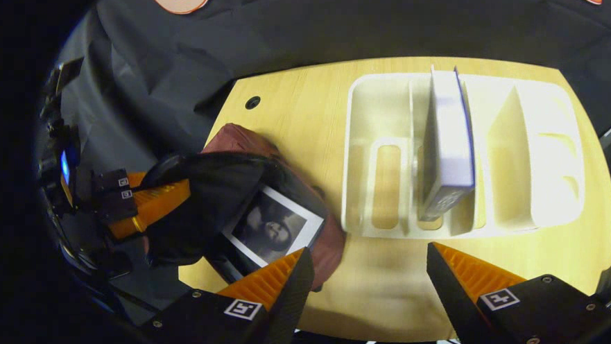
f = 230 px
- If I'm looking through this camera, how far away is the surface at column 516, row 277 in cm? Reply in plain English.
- Looks like 6.0 cm.
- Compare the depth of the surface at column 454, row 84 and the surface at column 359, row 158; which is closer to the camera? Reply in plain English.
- I'd say the surface at column 454, row 84.
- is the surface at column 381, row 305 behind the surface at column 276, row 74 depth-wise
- no
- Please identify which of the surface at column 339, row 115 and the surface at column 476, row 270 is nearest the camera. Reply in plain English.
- The surface at column 476, row 270, I think.
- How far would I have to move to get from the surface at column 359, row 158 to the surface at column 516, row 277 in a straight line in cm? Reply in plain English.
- Roughly 29.1 cm.
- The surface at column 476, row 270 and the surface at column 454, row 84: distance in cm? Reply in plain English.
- Estimated: 19.2 cm.
